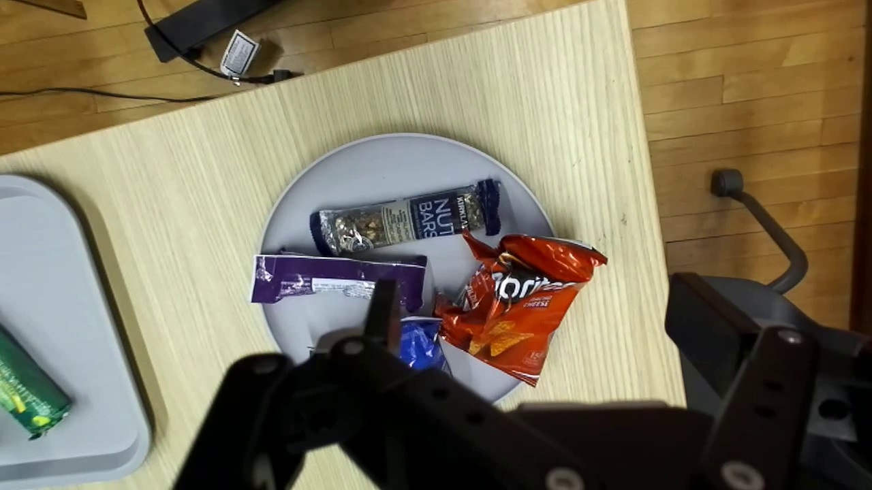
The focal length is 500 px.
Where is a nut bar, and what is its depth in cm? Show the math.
Position in the image: (443, 213)
Opposite edges: (314, 240), (498, 205)
Size in the image = √((498 − 314)² + (240 − 205)²) = 187 px
Real size ≈ 15.8 cm
Depth = focal length × real size ÷ size in the image = 500 × 15.8 ÷ 187 = 42.2 cm
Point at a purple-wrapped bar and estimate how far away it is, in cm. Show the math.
Position in the image: (291, 274)
Opposite edges: (253, 274), (423, 284)
Size in the image = √((423 − 253)² + (284 − 274)²) = 170 px
Real size ≈ 14.4 cm
Depth = focal length × real size ÷ size in the image = 500 × 14.4 ÷ 170 = 42.4 cm
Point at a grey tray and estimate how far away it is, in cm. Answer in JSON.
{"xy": [56, 317], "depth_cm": 46.6}
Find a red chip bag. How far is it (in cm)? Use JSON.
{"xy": [531, 276], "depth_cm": 35.1}
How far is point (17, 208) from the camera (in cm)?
44.0
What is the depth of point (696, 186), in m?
1.111
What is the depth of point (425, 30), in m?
1.047
